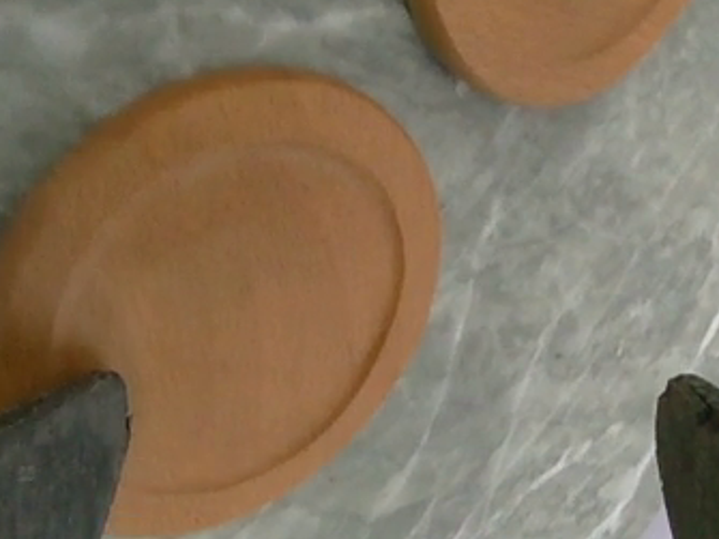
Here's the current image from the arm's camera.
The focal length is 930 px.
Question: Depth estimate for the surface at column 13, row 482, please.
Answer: 11.5 cm

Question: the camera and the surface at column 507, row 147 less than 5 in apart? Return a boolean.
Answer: false

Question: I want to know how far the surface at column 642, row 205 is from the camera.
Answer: 24.1 cm

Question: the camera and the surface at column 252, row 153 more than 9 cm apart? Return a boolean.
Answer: true

